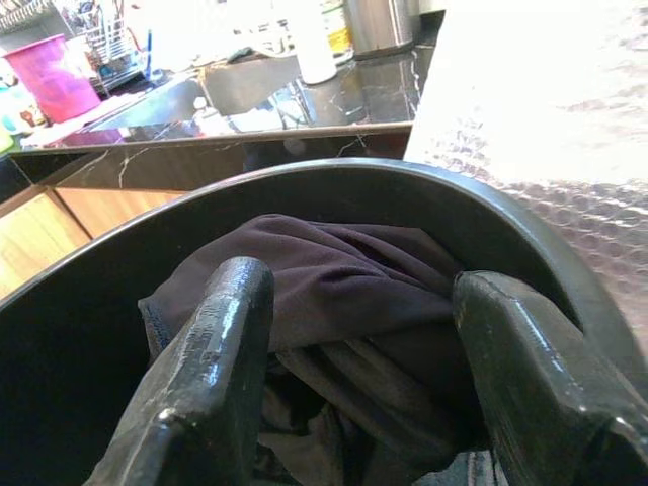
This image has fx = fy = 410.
- How far from the camera would you say the crumpled dark purple-brown garment located at 334,294 is? [centimeters] Tell me briefly.
- It's about 15.4 centimetres away.
- Report the point-to-point distance between the crumpled dark purple-brown garment located at 334,294 and the pink jug located at 51,77. [centimeters] Tell me briefly.
- I get 130.3 centimetres.
- What's the front-to-back distance from pixel 313,172 to the pink jug located at 51,77, relative to the camera? [centimeters] Tell me briefly.
- By about 87.5 centimetres.
- which of pixel 64,78 and pixel 325,232 does the camera see from farther away
Tell me briefly.
- I'd go with pixel 64,78.
- Give the depth of pixel 417,422 relative to the camera. [centimeters] Tell me briefly.
- I'd estimate 15.1 centimetres.
